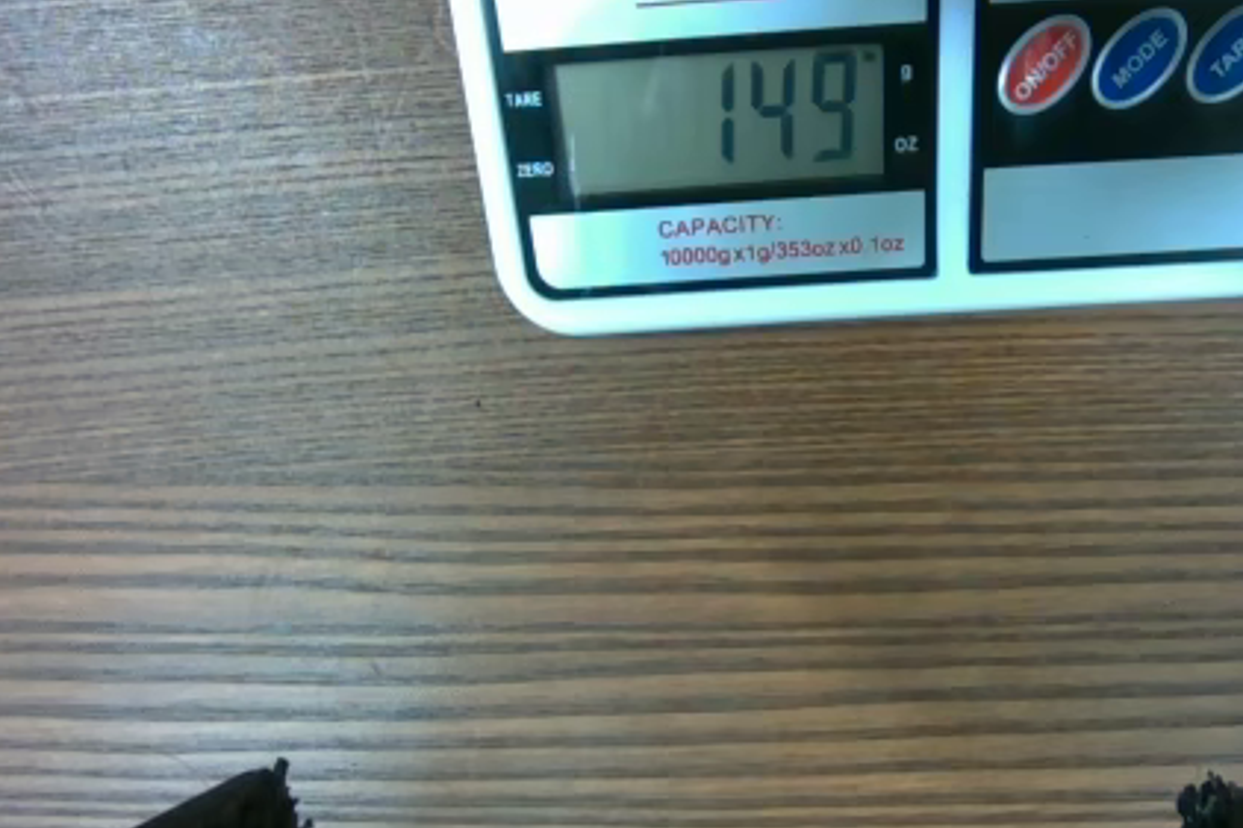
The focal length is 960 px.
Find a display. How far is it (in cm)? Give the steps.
Pixel: (714, 119)
Opposite edges: (564, 131), (882, 108)
Span in pixels = sqrt((882 - 564)^2 + (131 - 108)^2) = 319 px
Real span: about 5.0 cm
Depth = focal length * real span / span in pixels = 960 * 5.0 / 319 = 15.0 cm
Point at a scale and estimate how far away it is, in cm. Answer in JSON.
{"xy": [799, 139], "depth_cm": 15.1}
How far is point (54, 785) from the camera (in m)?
0.214
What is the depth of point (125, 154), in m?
0.171
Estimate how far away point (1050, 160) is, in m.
0.152
